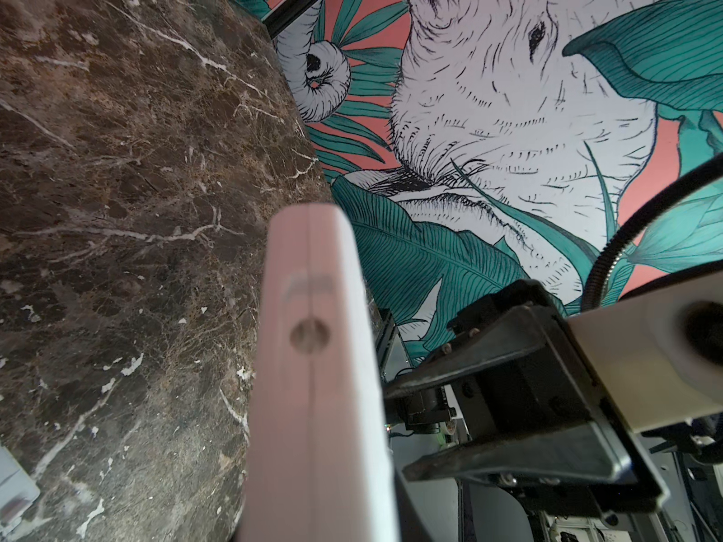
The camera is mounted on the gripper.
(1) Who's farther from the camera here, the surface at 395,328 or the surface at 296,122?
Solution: the surface at 395,328
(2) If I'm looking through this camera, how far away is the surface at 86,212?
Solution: 22.8 centimetres
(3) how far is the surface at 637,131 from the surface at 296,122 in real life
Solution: 64.6 centimetres
